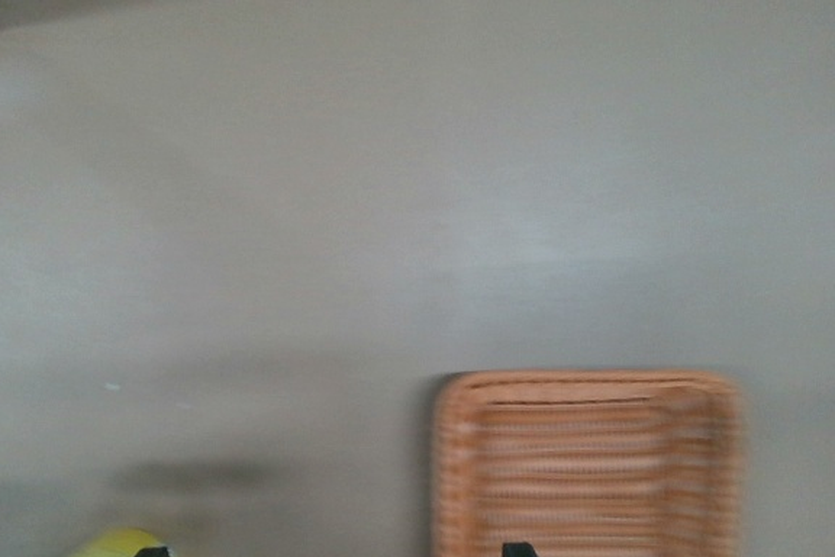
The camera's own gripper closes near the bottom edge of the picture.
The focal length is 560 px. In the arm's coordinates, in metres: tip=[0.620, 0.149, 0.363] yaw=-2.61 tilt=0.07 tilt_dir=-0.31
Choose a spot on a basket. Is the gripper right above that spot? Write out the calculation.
Basket: at (587, 508)
Spot straight below the gripper: (377, 392)
Offset right in the picture ≈ 0.190 m
Offset up in the picture ≈ -0.108 m
Picture right, in the arm's axes = (cos(yaw), sin(yaw)) = (cos(-2.61), sin(-2.61)) = (-0.862, -0.507)
Picture up, in the arm's axes = (-sin(yaw), cos(yaw)) = (0.507, -0.862)
Move = offset right · picture right + offset up · picture up = 0.190 · (-0.862, -0.507) + (-0.108) · (0.507, -0.862) = (-0.219, -0.003) m
New position = tip + move = (0.620, 0.149) + (-0.219, -0.003) = (0.401, 0.146) m
Distance to move = √((-0.219)² + (-0.003)²) = 0.219 m
Lined up (within 0.02 m)? 0.219 ≥ 0.02, so no
